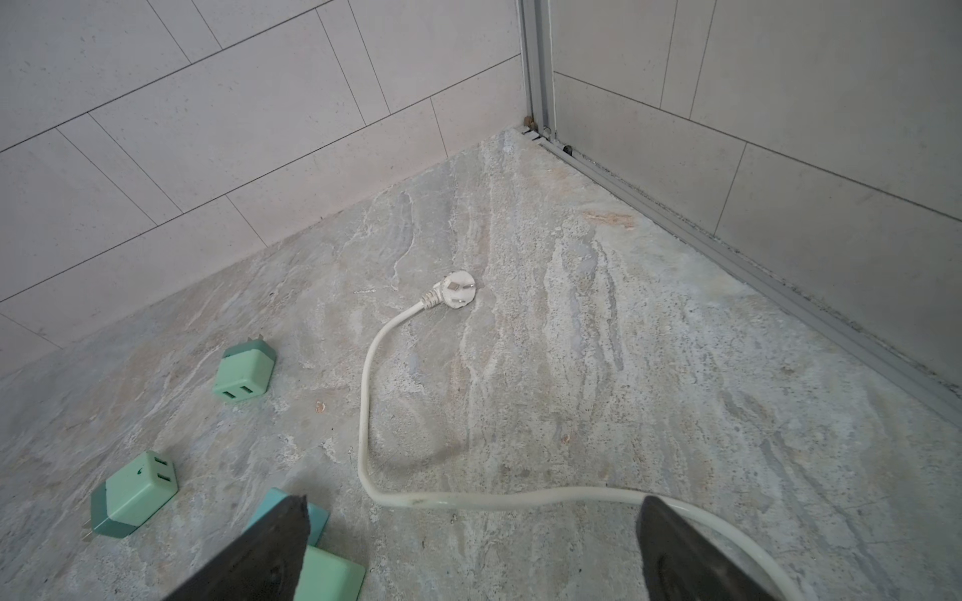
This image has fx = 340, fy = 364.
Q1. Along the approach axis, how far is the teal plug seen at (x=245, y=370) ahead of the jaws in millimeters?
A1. 195mm.

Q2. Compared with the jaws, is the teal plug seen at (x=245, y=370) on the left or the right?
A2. Left.

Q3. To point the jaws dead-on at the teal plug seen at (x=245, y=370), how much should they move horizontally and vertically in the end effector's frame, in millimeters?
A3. 193mm left / 84mm down.

